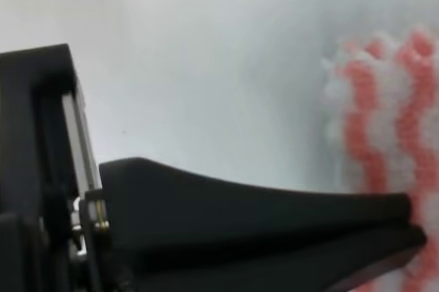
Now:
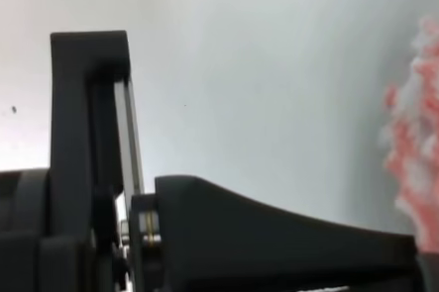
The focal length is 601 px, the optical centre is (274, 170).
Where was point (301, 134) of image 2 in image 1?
[250, 144]
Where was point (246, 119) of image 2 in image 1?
[199, 131]
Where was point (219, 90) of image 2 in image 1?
[174, 105]
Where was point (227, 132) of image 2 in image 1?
[182, 144]
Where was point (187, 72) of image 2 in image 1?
[144, 88]
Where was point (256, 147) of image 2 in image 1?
[209, 158]
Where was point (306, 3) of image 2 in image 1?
[249, 23]
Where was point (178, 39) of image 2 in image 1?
[134, 57]
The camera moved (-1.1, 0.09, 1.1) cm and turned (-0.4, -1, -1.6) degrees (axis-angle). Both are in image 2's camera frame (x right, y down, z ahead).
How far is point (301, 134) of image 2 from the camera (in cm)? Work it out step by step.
Match in image 1: (250, 144)
Lens distortion: small
Without the rotation = (250, 144) rotated by (0.4, 1, 1.6) degrees = (261, 139)
Parallax in x = 261 − 301 = -40 px
Pixels from centre = 261 − 274 = -13 px
Depth = (focal length × move right − pixels from centre × move ahead) ÷ parallax = (601 × (-1.1) − (-13) × 1.1) ÷ (-40) = (-661.1 − (-14.3)) ÷ (-40) = -646.8 ÷ (-40) = 16.2 cm
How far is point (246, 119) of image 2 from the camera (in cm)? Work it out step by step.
Match in image 1: (199, 131)
Lens distortion: small
Without the rotation = (199, 131) rotated by (0.4, 1, 1.6) degrees = (211, 125)
Parallax in x = 211 − 246 = -35 px
Pixels from centre = 211 − 274 = -63 px
Depth = (focal length × move right − pixels from centre × move ahead) ÷ parallax = (601 × (-1.1) − (-63) × 1.1) ÷ (-35) = (-661.1 − (-69.3)) ÷ (-35) = -591.8 ÷ (-35) = 16.9 cm
